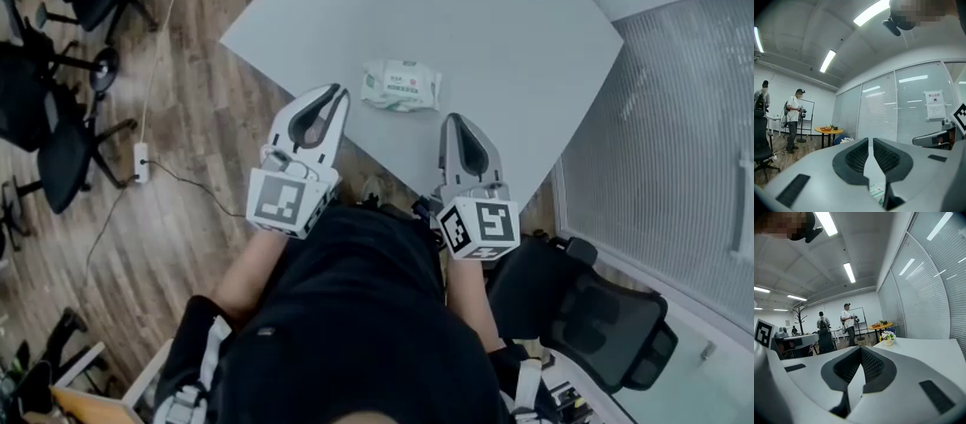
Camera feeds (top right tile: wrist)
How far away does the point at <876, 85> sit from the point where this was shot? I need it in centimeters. About 163.0 centimeters
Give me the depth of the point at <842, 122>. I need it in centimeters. About 260.7 centimeters
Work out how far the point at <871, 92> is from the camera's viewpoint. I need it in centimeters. About 171.8 centimeters
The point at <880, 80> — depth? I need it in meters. About 1.556 meters
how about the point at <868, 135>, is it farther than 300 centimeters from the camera No
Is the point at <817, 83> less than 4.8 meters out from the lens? Yes
